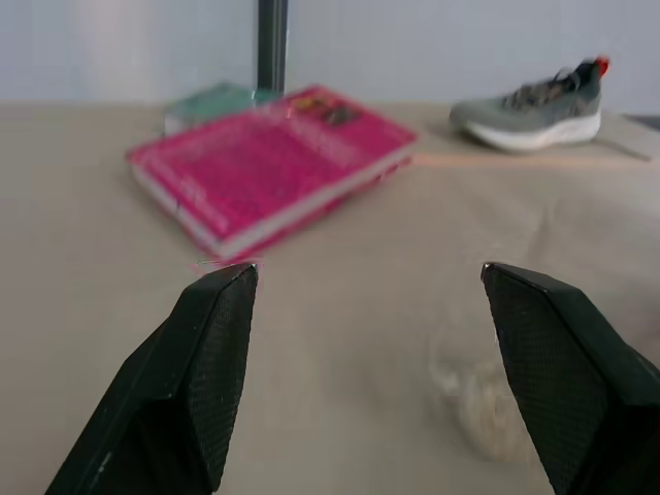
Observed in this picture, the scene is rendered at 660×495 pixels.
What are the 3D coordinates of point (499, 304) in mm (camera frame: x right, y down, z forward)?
(39, 14, 96)

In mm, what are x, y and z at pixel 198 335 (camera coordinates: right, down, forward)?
(-21, 14, 66)

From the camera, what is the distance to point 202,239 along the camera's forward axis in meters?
0.296

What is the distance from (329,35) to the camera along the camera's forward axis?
0.819 metres

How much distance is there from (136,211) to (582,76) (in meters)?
0.641

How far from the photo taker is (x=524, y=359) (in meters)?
0.083

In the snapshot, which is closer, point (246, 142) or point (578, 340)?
point (578, 340)

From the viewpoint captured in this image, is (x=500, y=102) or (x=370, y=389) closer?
(x=370, y=389)

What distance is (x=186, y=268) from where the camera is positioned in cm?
29.8

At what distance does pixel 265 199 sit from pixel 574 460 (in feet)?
0.930

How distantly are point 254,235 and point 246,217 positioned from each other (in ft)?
0.049

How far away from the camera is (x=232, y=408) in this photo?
7.9 cm

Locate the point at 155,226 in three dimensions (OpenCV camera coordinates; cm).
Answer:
(-14.4, -1.6, 33.6)

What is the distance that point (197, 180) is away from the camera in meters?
0.337

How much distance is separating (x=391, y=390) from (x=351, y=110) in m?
0.316

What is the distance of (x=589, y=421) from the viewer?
62 mm

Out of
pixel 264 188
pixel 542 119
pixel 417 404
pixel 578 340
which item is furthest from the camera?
pixel 542 119

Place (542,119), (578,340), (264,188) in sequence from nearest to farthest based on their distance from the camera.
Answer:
(578,340) < (264,188) < (542,119)

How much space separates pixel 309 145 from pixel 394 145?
0.269 feet

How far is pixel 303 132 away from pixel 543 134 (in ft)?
1.217

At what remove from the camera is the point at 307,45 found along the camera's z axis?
818 mm

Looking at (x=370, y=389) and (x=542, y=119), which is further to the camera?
(x=542, y=119)

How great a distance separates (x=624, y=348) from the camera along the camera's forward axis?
0.208 feet
